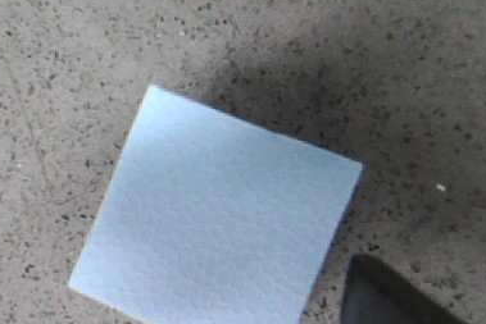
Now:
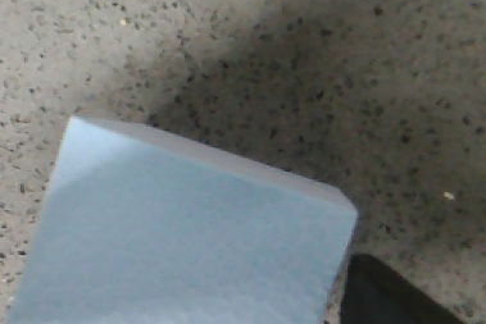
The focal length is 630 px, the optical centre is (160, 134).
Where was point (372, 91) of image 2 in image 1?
[382, 99]
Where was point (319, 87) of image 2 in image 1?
[339, 94]
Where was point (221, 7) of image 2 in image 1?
[262, 25]
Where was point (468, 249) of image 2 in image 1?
[454, 232]
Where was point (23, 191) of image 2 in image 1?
[88, 165]
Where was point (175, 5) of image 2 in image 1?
[225, 22]
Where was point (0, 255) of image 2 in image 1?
[65, 217]
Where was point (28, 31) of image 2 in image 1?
[104, 36]
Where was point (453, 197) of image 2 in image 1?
[444, 189]
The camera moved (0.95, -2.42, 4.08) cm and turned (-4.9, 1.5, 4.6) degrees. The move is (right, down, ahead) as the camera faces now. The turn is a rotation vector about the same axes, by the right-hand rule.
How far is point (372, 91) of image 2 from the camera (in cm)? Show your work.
Same point in image 1: (382, 99)
Lens distortion: small
Without the rotation = (382, 99) rotated by (4.9, -1.5, -4.6) degrees = (360, 28)
Parallax in y = 28 - 91 = -63 px
Pixels from centre = 28 - 134 = -106 px
Depth = (focal length × move down - pixels from centre × move ahead) / parallax = (630 × (-2.42) - (-106) × 4.08) / (-63) = (-1524.6 - (-432.48)) / (-63) = -1092.12 / (-63) = 17.3 cm
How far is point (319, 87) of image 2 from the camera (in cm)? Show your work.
Same point in image 1: (339, 94)
Lens distortion: small
Without the rotation = (339, 94) rotated by (4.9, -1.5, -4.6) degrees = (317, 26)
Parallax in y = 26 - 87 = -61 px
Pixels from centre = 26 - 134 = -108 px
Depth = (focal length × move down - pixels from centre × move ahead) / parallax = (630 × (-2.42) - (-108) × 4.08) / (-61) = (-1524.6 - (-440.64)) / (-61) = -1083.96 / (-61) = 17.8 cm
